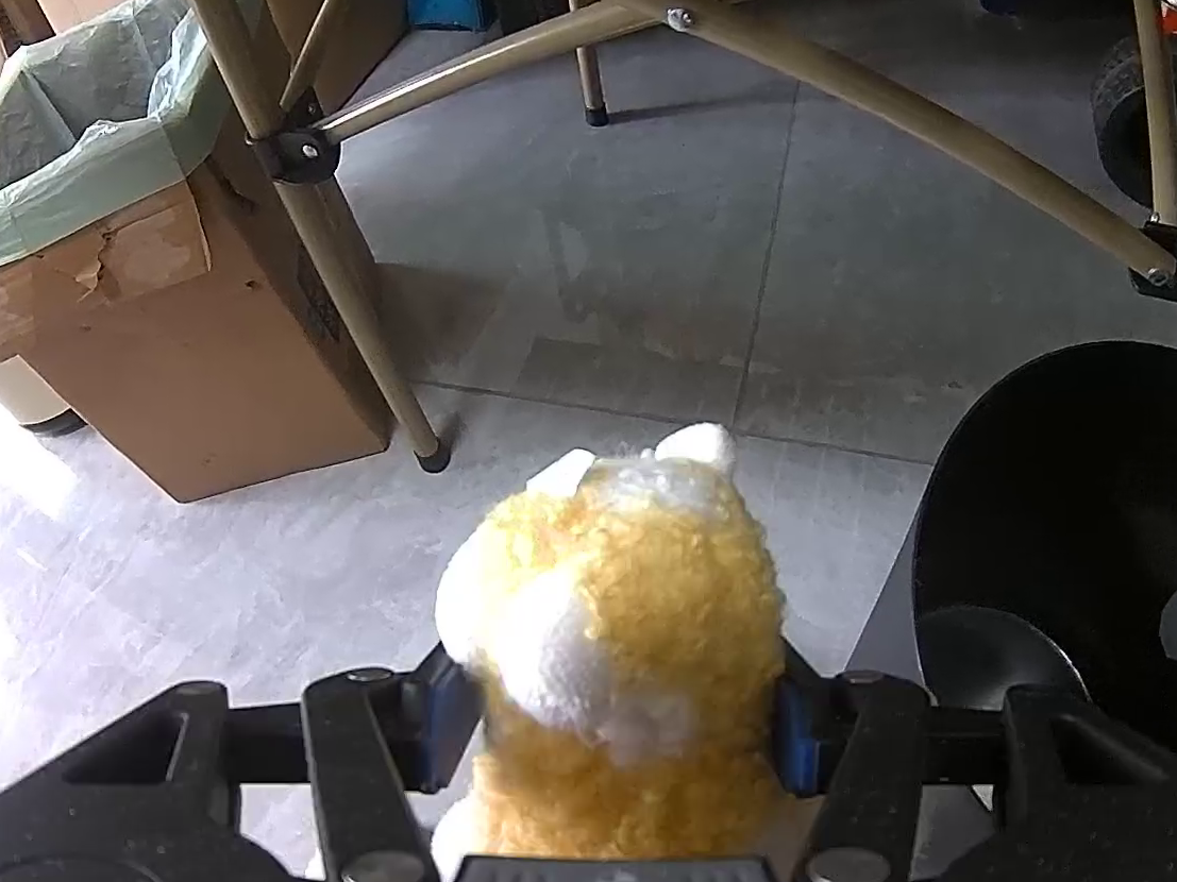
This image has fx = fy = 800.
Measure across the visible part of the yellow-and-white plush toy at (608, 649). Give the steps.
Actual span ≈ 4.6 cm
Edges: (457, 660), (780, 637)
Span in the image = √((780 - 457)² + (660 - 637)²) = 324 px
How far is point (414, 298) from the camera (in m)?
0.69
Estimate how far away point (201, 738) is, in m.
0.08
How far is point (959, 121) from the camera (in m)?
0.23
